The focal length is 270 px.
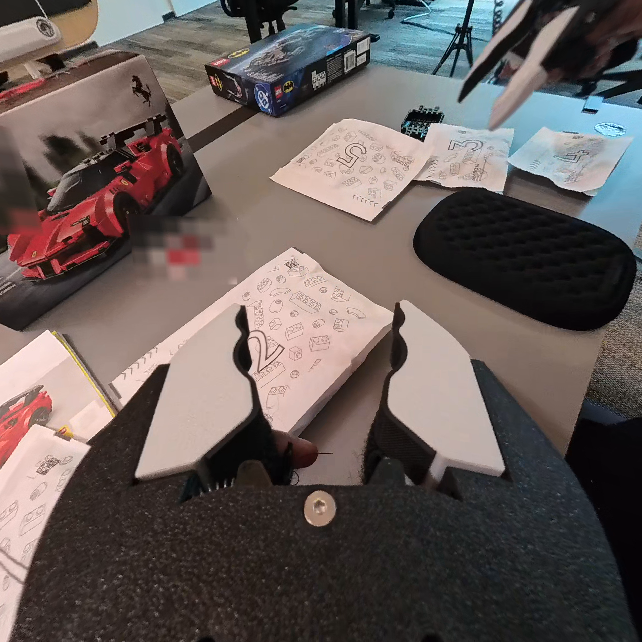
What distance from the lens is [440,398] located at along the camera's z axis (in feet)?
0.248

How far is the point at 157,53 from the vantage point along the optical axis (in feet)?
9.400

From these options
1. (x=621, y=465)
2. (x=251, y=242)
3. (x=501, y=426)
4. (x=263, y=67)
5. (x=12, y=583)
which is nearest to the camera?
(x=501, y=426)

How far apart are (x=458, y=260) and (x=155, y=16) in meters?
5.313

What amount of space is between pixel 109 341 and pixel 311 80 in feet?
1.731

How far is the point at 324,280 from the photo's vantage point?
0.825ft

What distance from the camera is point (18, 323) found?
0.271 m

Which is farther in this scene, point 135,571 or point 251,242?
point 251,242

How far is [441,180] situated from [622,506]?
334 mm

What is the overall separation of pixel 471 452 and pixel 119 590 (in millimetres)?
70

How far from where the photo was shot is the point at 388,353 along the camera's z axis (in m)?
0.231

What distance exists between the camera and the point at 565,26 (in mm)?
231

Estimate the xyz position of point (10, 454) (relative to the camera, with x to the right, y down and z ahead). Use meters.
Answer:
(-0.237, 0.102, 0.206)

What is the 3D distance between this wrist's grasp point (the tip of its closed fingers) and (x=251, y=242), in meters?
0.207

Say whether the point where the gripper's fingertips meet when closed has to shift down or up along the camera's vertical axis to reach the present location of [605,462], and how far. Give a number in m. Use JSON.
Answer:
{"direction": "down", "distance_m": 0.105}

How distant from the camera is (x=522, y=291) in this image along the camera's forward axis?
23.0cm

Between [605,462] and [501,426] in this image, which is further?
[605,462]

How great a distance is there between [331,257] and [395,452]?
0.797 ft

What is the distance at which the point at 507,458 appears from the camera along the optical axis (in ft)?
0.200

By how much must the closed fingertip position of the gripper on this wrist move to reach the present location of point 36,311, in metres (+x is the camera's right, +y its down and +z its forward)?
(-0.293, -0.001, 0.132)

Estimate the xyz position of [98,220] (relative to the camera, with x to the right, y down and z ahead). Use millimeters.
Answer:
(-231, -104, 279)

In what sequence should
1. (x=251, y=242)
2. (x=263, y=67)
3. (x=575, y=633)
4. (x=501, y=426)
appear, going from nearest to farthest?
1. (x=575, y=633)
2. (x=501, y=426)
3. (x=251, y=242)
4. (x=263, y=67)

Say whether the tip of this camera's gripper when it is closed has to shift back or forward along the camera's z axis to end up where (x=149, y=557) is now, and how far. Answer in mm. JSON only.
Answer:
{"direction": "back", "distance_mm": 100}

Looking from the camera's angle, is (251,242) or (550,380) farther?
(251,242)

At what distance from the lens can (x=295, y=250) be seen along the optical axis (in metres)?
0.279

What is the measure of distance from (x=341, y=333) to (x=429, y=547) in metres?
0.163

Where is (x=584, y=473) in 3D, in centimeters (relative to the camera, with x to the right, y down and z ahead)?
(17.9, 10.4, 18.3)
